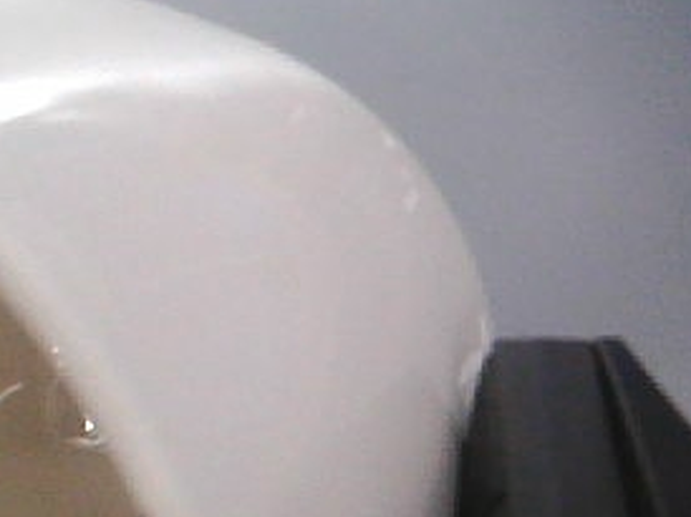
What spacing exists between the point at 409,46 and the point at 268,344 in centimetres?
155.4

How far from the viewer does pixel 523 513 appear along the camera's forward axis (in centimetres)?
10.0

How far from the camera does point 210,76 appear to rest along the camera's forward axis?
0.122 meters

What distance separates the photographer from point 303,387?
3.91 inches

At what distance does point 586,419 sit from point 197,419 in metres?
0.039

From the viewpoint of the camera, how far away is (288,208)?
0.375 ft

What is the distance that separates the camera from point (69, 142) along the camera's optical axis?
9.6 cm

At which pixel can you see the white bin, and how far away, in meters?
(122,213), 0.094 meters

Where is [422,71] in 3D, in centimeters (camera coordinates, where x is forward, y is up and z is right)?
(158.9, 24.0, 9.8)

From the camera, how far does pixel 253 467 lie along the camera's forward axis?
0.296ft

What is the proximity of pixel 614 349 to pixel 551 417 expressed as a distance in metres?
0.015

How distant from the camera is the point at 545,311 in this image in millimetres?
1333

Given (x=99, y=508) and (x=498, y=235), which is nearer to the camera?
(x=99, y=508)

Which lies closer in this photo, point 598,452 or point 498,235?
point 598,452

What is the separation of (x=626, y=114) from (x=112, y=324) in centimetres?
145.6

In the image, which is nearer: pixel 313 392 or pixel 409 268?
pixel 313 392

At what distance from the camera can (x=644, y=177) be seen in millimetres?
1420

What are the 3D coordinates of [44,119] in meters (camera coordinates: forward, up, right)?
(0.096, 0.011, -0.023)
